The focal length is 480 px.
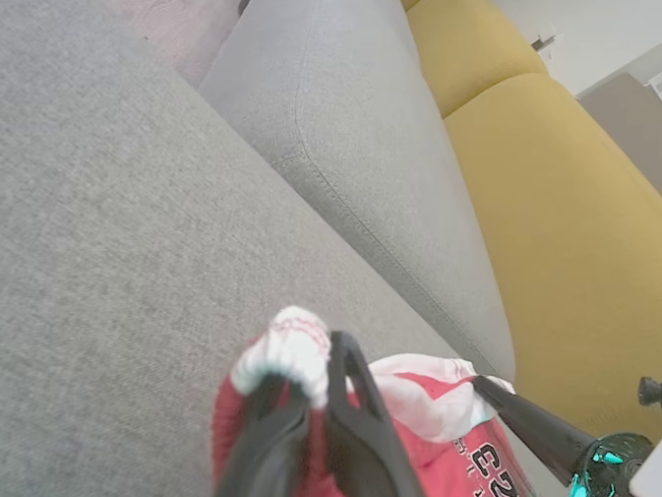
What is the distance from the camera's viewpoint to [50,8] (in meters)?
0.198

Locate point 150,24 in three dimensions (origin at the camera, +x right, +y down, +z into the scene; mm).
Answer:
(-380, -471, 1059)

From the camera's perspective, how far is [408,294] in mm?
568

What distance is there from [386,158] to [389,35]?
67.6cm

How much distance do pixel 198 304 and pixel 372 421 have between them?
0.354ft

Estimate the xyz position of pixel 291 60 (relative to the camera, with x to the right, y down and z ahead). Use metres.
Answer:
(-0.049, -0.231, 0.628)

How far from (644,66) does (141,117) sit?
1954 mm

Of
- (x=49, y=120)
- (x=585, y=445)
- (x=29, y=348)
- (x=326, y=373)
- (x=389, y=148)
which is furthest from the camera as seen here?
(x=389, y=148)

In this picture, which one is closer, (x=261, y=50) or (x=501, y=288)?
(x=261, y=50)

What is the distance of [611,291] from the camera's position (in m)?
0.808

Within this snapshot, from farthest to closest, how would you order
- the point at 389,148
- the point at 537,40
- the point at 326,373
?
the point at 537,40 → the point at 389,148 → the point at 326,373

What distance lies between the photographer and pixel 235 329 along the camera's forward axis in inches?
7.00

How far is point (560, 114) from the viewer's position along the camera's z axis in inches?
49.93

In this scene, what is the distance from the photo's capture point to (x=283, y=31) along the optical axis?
2.465 feet

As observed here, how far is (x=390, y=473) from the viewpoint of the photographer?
2.57 inches

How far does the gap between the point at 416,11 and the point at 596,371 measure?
2137 mm

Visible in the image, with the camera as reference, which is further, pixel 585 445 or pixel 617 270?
pixel 617 270

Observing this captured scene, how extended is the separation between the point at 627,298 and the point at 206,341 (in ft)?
2.663

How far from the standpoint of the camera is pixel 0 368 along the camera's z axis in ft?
0.345

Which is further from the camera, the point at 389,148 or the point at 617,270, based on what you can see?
the point at 617,270

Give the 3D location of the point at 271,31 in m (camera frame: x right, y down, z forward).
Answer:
(-0.091, -0.331, 0.782)

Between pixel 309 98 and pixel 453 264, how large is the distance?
28.0cm

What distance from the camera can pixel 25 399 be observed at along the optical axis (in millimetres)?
106
